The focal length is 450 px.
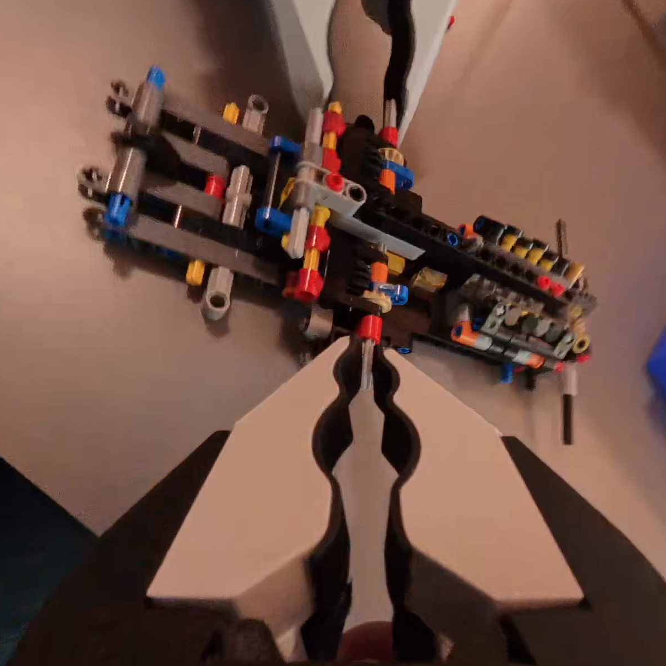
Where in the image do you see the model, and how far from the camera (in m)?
[343,230], 0.165 m

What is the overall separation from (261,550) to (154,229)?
11.1cm

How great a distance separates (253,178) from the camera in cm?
17.3

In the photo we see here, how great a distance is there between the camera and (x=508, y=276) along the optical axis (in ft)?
0.577

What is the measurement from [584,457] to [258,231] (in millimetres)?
186

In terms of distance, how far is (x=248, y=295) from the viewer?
0.164 meters

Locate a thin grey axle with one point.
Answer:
(364, 367)

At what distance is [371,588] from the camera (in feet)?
0.467

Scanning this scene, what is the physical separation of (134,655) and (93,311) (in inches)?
4.22

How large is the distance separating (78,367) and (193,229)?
0.183ft

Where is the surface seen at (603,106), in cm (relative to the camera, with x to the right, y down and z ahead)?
(20.5, -16.8, 34.7)

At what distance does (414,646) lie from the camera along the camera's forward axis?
0.436 ft

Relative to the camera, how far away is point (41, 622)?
0.059 meters

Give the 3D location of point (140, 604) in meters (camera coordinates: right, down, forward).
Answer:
(-0.027, 0.038, 0.061)

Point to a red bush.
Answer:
[368, 329]

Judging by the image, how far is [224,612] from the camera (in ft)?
0.194

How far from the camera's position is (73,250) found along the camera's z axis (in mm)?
145
